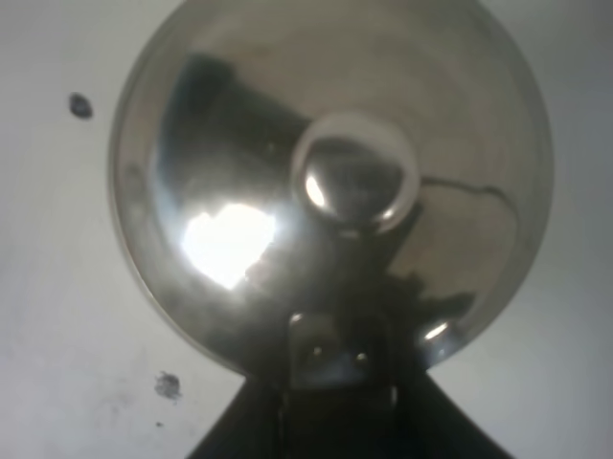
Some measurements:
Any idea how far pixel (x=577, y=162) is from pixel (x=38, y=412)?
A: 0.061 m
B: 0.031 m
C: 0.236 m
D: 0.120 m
C
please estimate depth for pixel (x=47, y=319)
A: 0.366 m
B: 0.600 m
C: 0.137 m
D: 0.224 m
D
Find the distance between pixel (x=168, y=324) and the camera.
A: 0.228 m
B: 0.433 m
A
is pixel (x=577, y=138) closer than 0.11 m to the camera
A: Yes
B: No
B
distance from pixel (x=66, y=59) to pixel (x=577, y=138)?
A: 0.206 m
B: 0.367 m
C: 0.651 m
A
